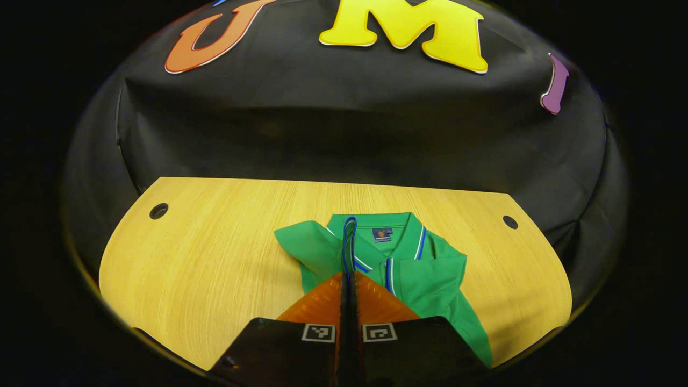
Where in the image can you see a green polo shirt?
(430, 274)

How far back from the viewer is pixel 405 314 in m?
0.07

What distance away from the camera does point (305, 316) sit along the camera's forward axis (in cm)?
7.1

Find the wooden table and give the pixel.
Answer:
(215, 252)

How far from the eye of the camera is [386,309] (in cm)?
7.8

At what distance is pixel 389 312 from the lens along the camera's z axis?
0.242 ft

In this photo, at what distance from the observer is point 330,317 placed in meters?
0.07
